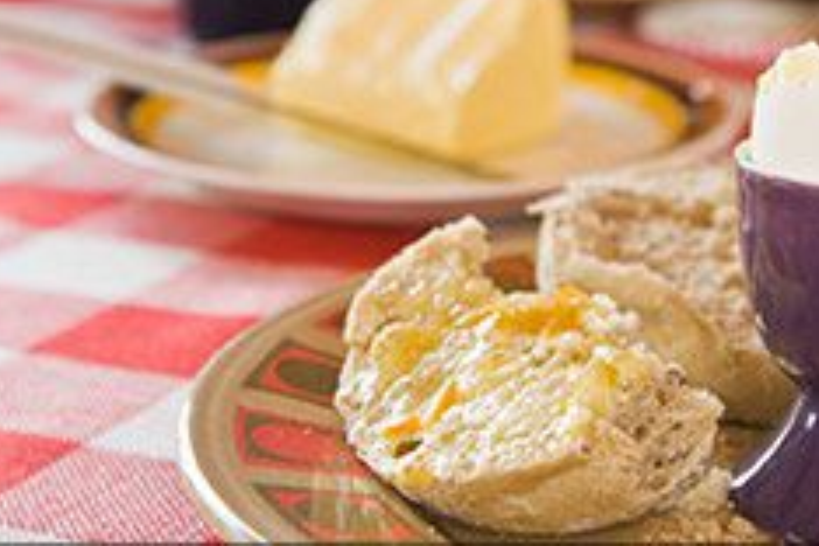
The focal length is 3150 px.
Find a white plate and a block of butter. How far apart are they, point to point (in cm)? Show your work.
White plate: pixel (390, 183), depth ≈ 79.6 cm
Block of butter: pixel (432, 54), depth ≈ 83.6 cm
Offset in the image plane ≈ 3.5 cm
Depth offset = 83.6 - 79.6 = 4.0 cm
Distance = √(offset in the image plane² + depth offset²) = √(3.5² + 4.0²) = 5.3 cm
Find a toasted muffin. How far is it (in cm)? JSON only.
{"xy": [519, 397], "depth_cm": 58.9}
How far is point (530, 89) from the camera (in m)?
0.839
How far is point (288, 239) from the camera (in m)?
0.788
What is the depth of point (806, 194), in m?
0.582
